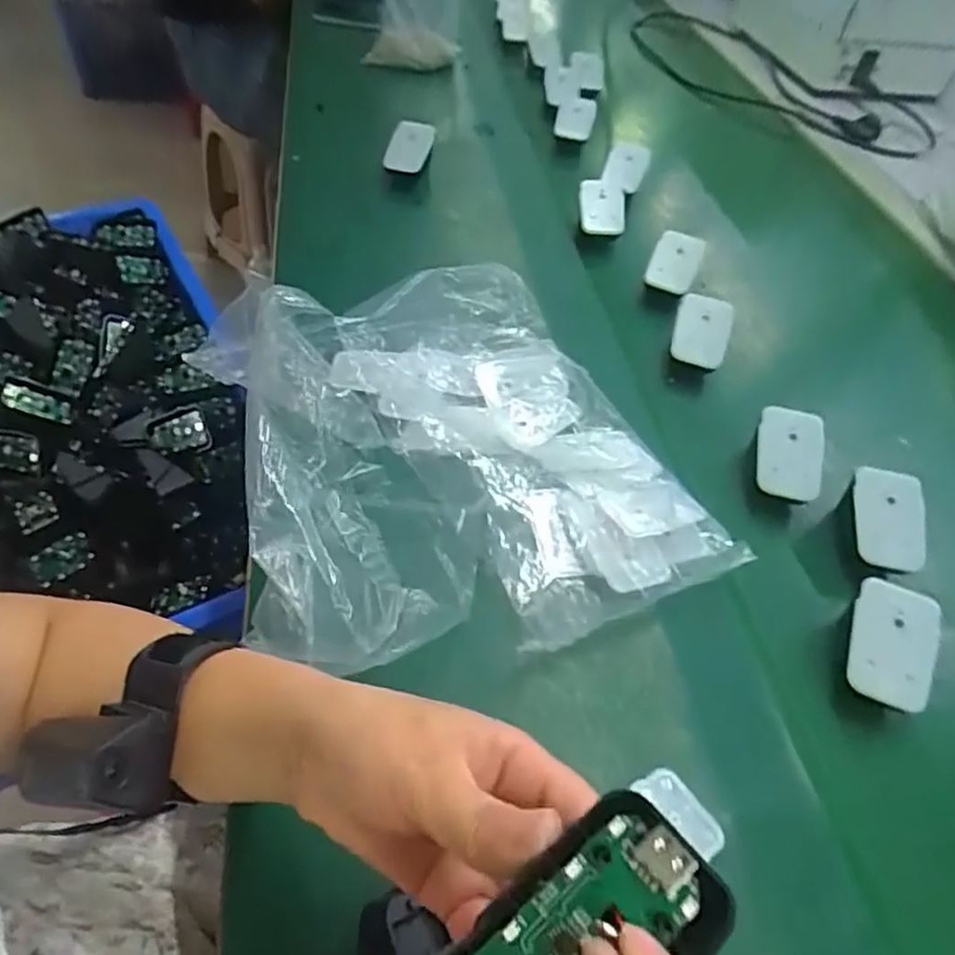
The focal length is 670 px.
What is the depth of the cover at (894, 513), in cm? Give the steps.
Edges: (889, 471), (889, 570)
Physical size ≈ 6.6 cm
Apparent size = 570 - 471 = 99 px
Distance from the camera = focal length · physical size / apparent size = 670 · 6.6 / 99 = 44.7 cm
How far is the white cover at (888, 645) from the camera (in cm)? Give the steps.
Edges: (903, 587), (879, 703)
Physical size ≈ 6.8 cm
Apparent size = √((903 - 879)² + (703 - 587)²) = 118 px
Distance from the camera = focal length · physical size / apparent size = 670 · 6.8 / 118 = 38.6 cm
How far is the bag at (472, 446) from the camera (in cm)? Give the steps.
Edges: (248, 547), (750, 551)
Physical size ≈ 34.1 cm
Apparent size = √((750 - 248)² + (551 - 547)²) = 502 px
Distance from the camera = focal length · physical size / apparent size = 670 · 34.1 / 502 = 45.5 cm
